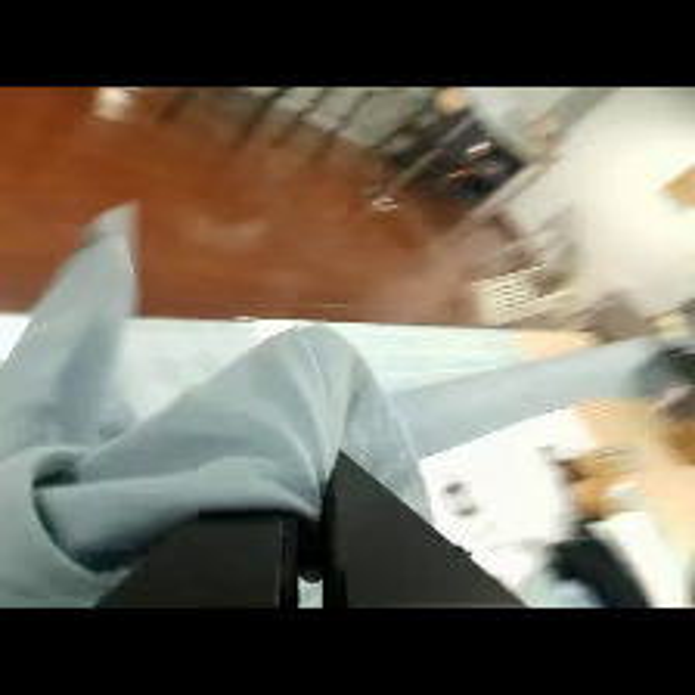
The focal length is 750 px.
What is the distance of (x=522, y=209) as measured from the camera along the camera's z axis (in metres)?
3.949
